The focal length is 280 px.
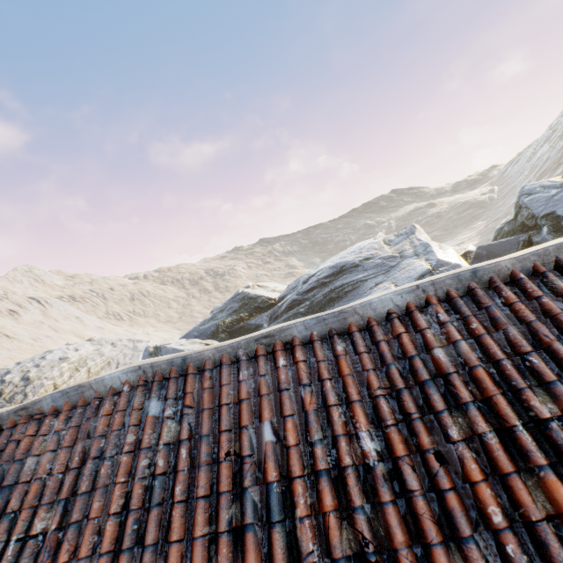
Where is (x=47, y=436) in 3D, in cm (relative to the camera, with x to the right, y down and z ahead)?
(-242, 161, 291)

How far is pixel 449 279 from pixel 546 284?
73 cm

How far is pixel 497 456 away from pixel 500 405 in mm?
324

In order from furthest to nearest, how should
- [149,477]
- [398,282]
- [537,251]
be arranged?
[398,282]
[537,251]
[149,477]

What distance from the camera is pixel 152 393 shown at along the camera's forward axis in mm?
2787

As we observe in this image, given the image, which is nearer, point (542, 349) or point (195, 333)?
point (542, 349)

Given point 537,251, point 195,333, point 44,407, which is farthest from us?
point 195,333

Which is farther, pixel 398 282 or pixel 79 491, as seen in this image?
pixel 398 282

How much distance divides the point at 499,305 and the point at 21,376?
32.0m

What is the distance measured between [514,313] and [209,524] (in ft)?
9.31

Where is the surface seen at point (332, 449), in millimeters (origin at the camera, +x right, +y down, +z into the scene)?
(381, 1247, 2084)

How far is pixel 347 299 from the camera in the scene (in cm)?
1709

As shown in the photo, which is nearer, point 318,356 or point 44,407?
point 318,356

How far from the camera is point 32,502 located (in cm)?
247

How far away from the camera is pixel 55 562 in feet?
7.02

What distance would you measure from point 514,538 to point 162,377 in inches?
114

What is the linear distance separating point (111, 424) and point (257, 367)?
156cm

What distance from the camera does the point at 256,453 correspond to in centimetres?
222

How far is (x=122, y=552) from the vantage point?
6.56ft

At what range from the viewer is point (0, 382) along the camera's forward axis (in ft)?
74.8

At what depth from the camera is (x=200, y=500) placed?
2.07 m

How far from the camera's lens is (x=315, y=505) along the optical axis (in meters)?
1.90

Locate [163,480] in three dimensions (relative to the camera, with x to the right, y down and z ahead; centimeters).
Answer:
(-95, 160, 226)
